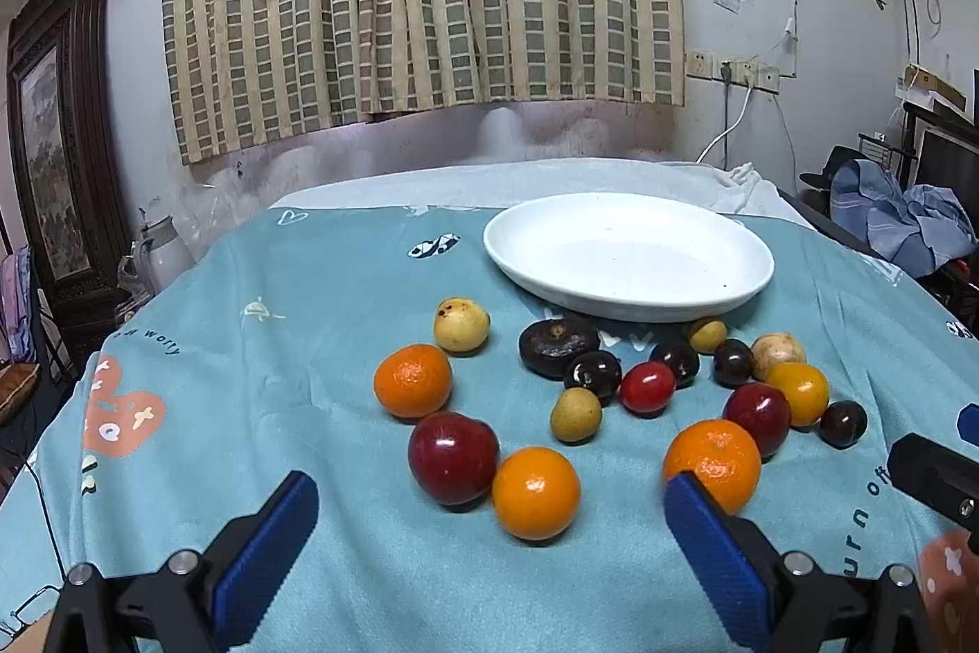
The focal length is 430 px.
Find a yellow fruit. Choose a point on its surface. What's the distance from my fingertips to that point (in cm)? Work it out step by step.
Where the fingertips would meet: at (488, 462), depth ~ 13.1 cm
Yellow fruit: at (461, 326), depth ~ 26.6 cm
Forward = object depth - fingertip depth = 26.6 - 13.1 = 13.5 cm
Right of the fingertips ~ -1.8 cm
Down from the fingertips ~ -5.0 cm
Straight-line distance = sqrt(forward**2 + right**2 + down**2) = sqrt(13.5**2 + (-1.8)**2 + (-5.0)**2) = 14.5 cm
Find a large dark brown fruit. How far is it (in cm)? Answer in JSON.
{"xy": [549, 344], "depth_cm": 24.8}
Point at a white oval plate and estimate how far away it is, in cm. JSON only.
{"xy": [622, 256], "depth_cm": 37.2}
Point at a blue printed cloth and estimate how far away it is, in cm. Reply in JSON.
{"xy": [411, 622], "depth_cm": 14.1}
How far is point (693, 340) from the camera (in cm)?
26.3
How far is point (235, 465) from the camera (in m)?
0.20
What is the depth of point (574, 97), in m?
0.95
